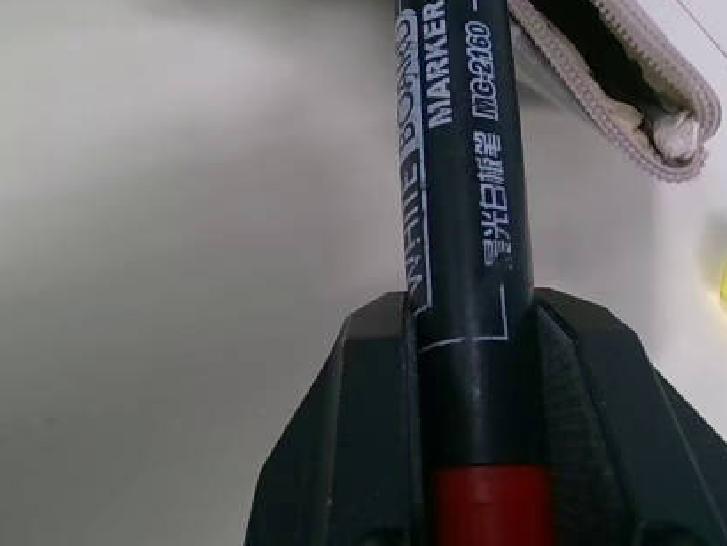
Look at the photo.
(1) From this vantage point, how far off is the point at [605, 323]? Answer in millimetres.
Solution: 79 millimetres, roughly.
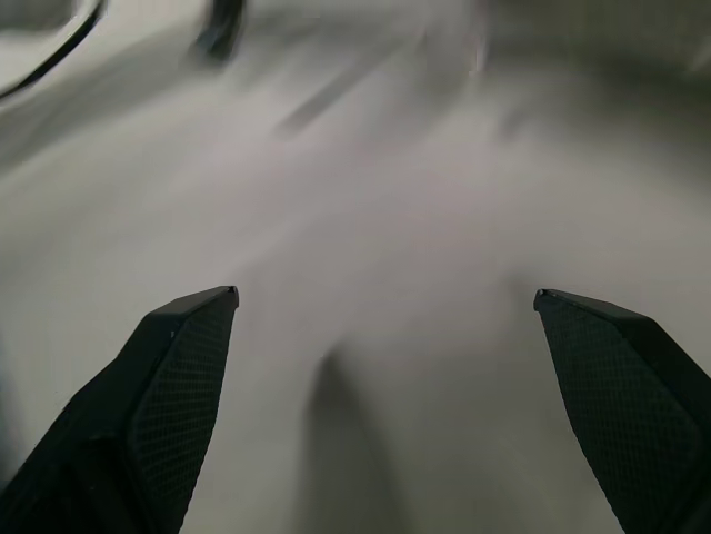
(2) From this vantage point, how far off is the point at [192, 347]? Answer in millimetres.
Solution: 75 millimetres, roughly.
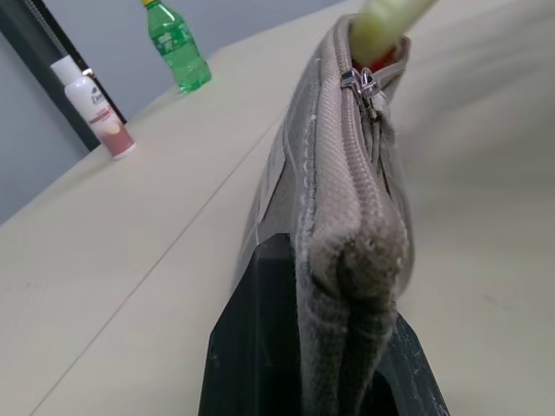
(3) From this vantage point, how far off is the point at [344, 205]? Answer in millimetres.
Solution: 61 millimetres, roughly.
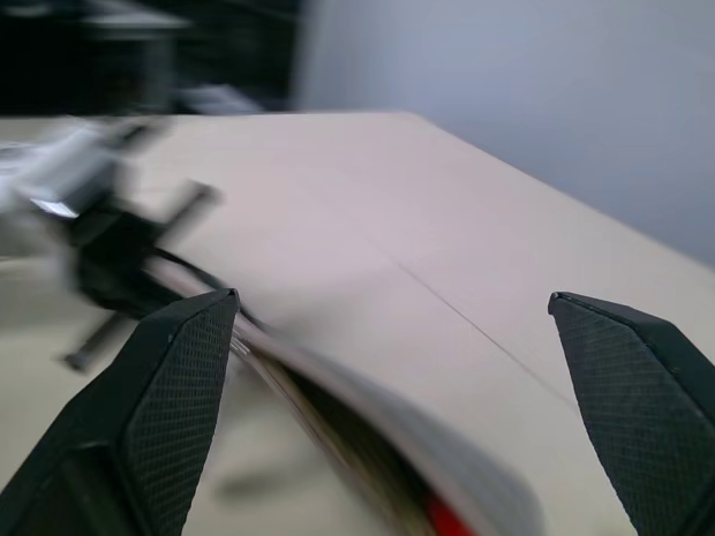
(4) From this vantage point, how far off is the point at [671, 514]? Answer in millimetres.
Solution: 64 millimetres, roughly.
